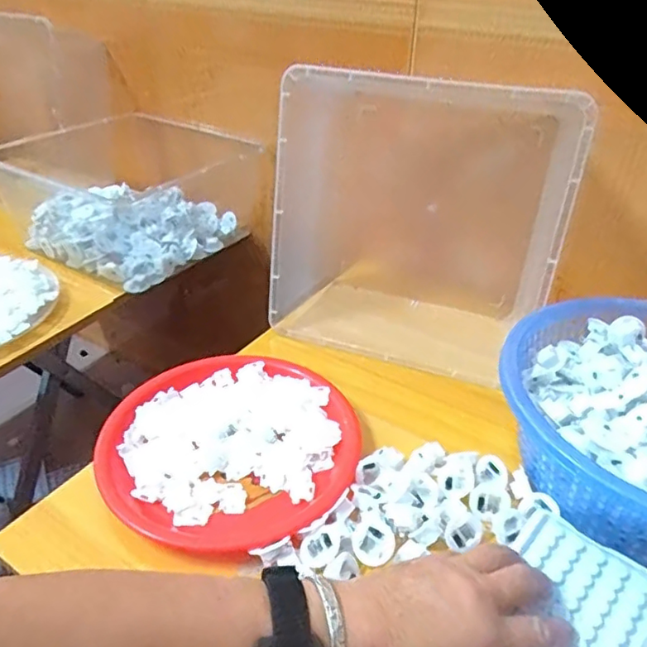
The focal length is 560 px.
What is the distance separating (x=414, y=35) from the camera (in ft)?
2.188

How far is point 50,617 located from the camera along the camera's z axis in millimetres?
259

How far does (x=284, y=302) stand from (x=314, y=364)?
0.099m

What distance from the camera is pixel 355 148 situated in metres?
0.720

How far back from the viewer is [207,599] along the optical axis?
11.54 inches

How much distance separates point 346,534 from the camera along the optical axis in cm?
44.3

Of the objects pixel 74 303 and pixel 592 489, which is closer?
pixel 592 489

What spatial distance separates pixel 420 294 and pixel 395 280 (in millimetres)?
40

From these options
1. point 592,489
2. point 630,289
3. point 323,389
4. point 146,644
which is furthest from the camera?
point 630,289

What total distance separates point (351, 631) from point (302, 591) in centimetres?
3.4

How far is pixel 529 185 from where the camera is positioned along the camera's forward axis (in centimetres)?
65.9

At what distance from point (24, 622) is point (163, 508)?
0.219 meters

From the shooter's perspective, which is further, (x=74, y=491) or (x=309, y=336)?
(x=309, y=336)

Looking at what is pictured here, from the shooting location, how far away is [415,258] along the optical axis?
0.756 m

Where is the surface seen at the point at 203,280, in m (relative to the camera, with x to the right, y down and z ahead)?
(-0.329, -0.120, 1.550)

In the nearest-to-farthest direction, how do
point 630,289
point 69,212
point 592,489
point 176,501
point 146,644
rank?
point 146,644 → point 592,489 → point 176,501 → point 630,289 → point 69,212

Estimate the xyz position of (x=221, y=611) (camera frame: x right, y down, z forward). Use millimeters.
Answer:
(-52, 148, 289)

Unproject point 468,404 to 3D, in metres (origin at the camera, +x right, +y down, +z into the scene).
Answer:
(0.153, 0.085, 0.593)

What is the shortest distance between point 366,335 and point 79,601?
465mm

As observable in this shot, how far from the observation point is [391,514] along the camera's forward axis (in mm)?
456

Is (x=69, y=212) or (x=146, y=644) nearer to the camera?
(x=146, y=644)

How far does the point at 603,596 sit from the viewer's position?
0.374 metres

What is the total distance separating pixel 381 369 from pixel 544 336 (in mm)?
176
